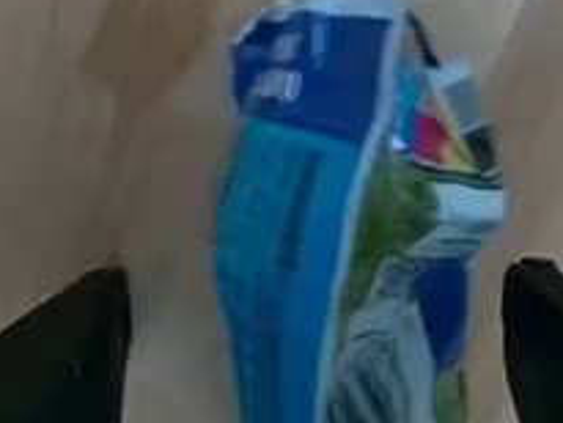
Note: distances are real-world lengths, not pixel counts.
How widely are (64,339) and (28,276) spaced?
1.01 inches

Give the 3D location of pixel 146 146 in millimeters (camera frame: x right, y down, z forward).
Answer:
(-16, -8, 106)

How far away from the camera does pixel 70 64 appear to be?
0.10 metres

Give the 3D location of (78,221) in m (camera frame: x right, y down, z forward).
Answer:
(-0.025, 0.001, 0.107)

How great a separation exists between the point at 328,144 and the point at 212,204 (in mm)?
24

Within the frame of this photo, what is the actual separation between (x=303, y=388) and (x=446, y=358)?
0.02 metres

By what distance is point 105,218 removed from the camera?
10.8 cm

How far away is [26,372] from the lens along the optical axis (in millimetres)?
77

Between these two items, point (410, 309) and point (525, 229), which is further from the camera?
point (525, 229)

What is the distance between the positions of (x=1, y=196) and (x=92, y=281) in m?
0.01

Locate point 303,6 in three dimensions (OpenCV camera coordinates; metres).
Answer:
(0.002, -0.023, 0.100)

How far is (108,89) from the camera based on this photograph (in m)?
0.10

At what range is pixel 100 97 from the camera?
0.335ft

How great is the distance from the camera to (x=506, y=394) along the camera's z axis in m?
0.13

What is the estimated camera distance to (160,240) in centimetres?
11.1

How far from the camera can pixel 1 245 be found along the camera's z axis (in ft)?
0.35

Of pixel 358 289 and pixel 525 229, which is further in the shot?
pixel 525 229

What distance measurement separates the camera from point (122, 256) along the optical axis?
111mm

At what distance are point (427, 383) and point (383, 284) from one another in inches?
0.56

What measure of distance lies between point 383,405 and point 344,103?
0.107 ft
